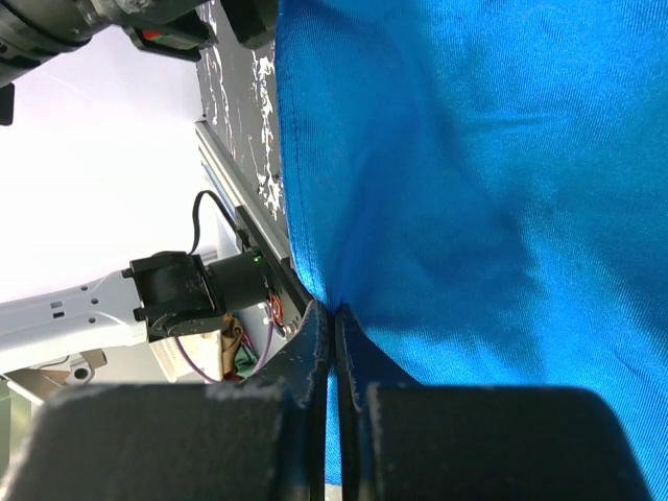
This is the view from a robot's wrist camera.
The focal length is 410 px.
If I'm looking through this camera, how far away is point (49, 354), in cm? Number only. 36.8
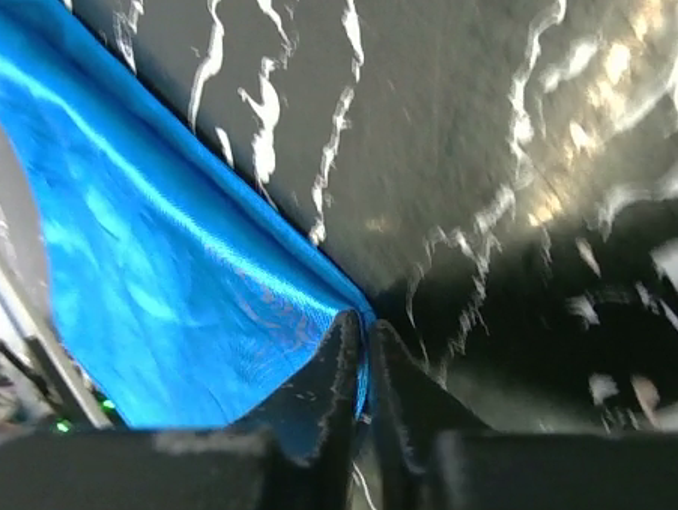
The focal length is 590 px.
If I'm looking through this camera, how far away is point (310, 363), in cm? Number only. 10.9
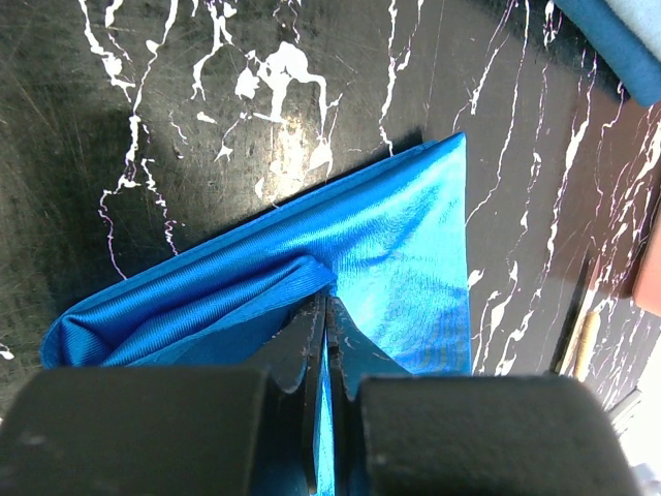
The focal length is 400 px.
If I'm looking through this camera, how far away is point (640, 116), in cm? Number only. 26.7
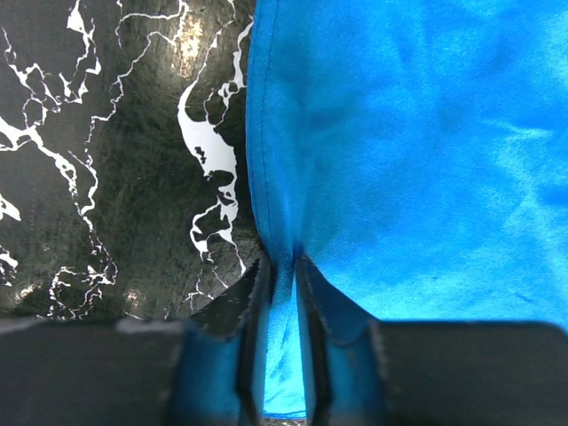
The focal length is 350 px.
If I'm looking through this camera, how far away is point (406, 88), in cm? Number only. 11.9
